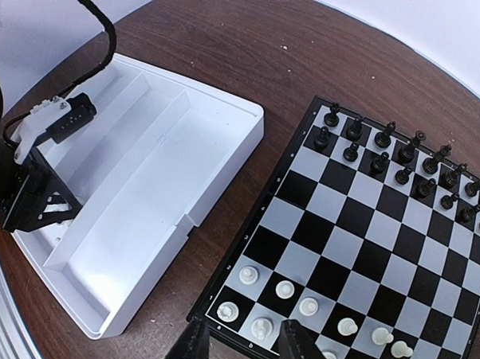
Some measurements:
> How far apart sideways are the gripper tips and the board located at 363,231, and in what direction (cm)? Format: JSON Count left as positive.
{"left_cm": -11.4}
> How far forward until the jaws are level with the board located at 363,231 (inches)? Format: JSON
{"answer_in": 5.4}
